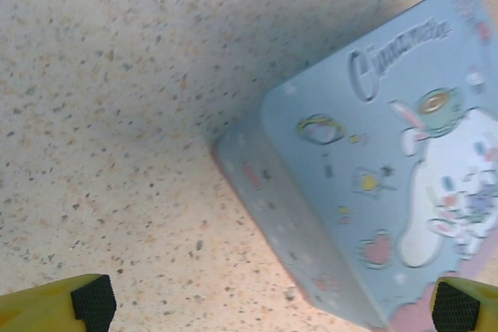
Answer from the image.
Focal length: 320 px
Looking at the image, is the pale blue tin box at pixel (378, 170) situated on the gripper's left or right? Answer: right
Would the hand remain short of the pale blue tin box following a 10 centimetres forward move along its axis? Answer yes or no. Answer: no
How much up-down offset separates the pale blue tin box from the TCP's approach line in the tool frame in centimetres? Just the number. Count down as positive. Answer: -1.1
